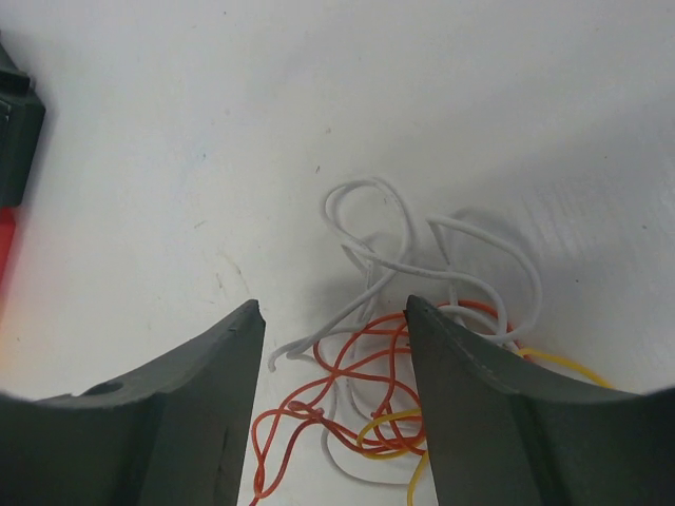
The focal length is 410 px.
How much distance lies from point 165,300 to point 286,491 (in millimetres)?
129

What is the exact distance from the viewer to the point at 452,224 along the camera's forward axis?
148mm

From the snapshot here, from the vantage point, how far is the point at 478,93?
14.0 cm

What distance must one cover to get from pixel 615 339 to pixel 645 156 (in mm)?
54

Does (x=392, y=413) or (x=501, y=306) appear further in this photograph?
(x=392, y=413)

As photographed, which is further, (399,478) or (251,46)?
(251,46)

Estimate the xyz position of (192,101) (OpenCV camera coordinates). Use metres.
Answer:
(-0.081, -0.087, 0.226)

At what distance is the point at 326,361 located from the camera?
0.18 meters

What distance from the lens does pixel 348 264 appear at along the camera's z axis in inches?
6.84

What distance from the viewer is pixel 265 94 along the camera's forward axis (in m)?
0.20

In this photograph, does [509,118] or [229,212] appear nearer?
[509,118]

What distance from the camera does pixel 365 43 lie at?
163 millimetres

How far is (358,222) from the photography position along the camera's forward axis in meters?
0.17

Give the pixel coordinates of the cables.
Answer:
(390, 369)

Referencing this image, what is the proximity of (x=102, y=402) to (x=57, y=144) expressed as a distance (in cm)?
33.7

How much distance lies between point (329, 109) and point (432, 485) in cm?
15.8

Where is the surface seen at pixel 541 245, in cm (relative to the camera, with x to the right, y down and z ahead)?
(6.5, -0.4, 13.1)

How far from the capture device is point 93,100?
0.29m
